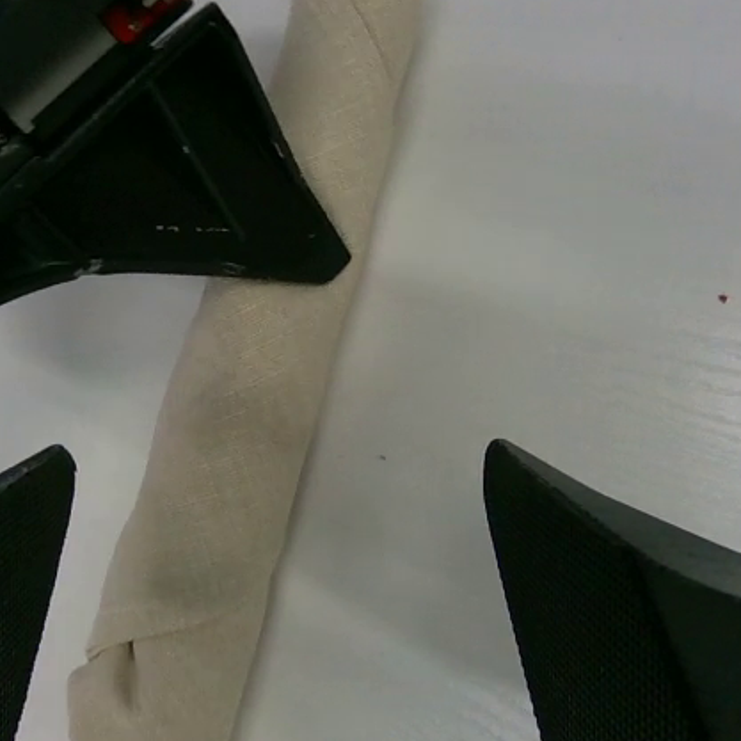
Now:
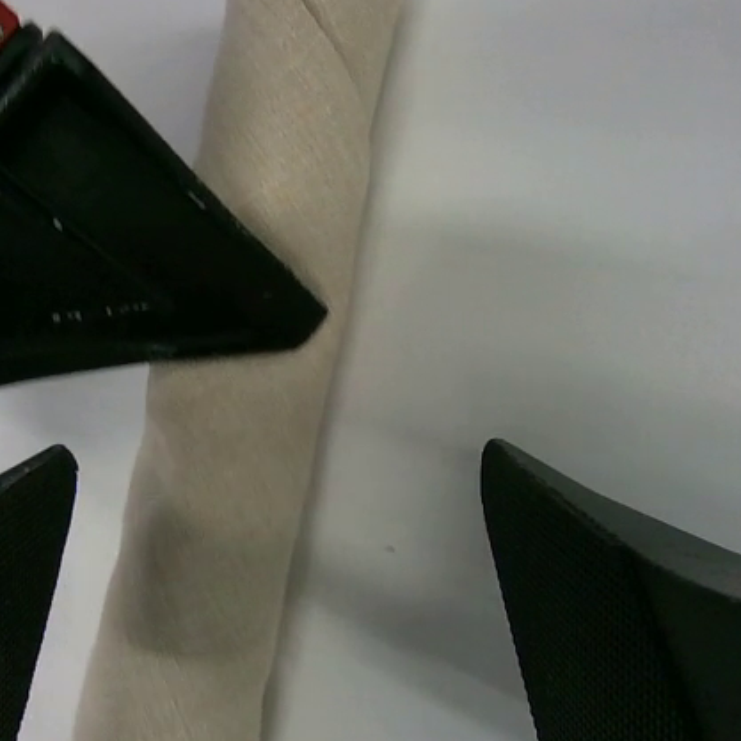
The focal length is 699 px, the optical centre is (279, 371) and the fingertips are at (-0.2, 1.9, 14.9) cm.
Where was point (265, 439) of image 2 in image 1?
[295, 352]
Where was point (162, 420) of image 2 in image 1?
[213, 326]
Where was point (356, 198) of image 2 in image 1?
[380, 172]
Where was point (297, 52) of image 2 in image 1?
[352, 53]
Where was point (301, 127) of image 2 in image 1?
[350, 109]
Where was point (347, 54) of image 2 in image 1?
[387, 61]
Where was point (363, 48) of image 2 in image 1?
[395, 60]
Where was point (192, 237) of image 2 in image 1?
[268, 180]
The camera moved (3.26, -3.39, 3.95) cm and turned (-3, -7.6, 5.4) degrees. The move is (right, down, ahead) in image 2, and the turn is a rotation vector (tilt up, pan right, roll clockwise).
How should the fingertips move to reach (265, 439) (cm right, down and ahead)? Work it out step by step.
In image 1: (295, 352)
Lens distortion: small
With the camera's turn undone = (295, 352) rotated by (3, 7.6, -5.4) degrees = (385, 309)
Parallax in y = 309 − 439 = -130 px
Pixels from centre = 309 − 371 = -62 px
Depth = (focal length × move down − pixels from centre × move ahead) ÷ parallax = (699 × (-3.39) − (-62) × 3.95) ÷ (-130) = (-2369.61 − (-244.9)) ÷ (-130) = -2124.71 ÷ (-130) = 16.3 cm
Right of the camera = (x − centre x) × depth ÷ focal length = (265 − 279) × 16.3 ÷ 699 = -0.3 cm
Down from the camera = (y − centre y) × depth ÷ focal length = (439 − 371) × 16.3 ÷ 699 = 1.6 cm
Offset = (right, down, depth) − fingertips = (-0.3, 1.6, 16.3) − (-0.2, 1.9, 14.9) = (-0.1, -0.3, 1.4) cm
Between the fingers? maybe
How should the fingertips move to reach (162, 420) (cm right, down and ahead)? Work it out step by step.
In image 1: (213, 326)
Lens distortion: small
With the camera's turn undone = (213, 326) rotated by (3, 7.6, -5.4) degrees = (300, 291)
Parallax in x = 300 − 162 = 138 px
Pixels from centre = 300 − 279 = 21 px
Depth = (focal length × move right − pixels from centre × move ahead) ÷ parallax = (699 × 3.26 − 21 × 3.95) ÷ 138 = (2278.74 − 82.95) ÷ 138 = 2195.79 ÷ 138 = 15.9 cm
Right of the camera = (x − centre x) × depth ÷ focal length = (162 − 279) × 15.9 ÷ 699 = -2.7 cm
Down from the camera = (y − centre y) × depth ÷ focal length = (420 − 371) × 15.9 ÷ 699 = 1.1 cm
Offset = (right, down, depth) − fingertips = (-2.7, 1.1, 15.9) − (-0.2, 1.9, 14.9) = (-2.5, -0.8, 1.0) cm
Between the fingers? maybe
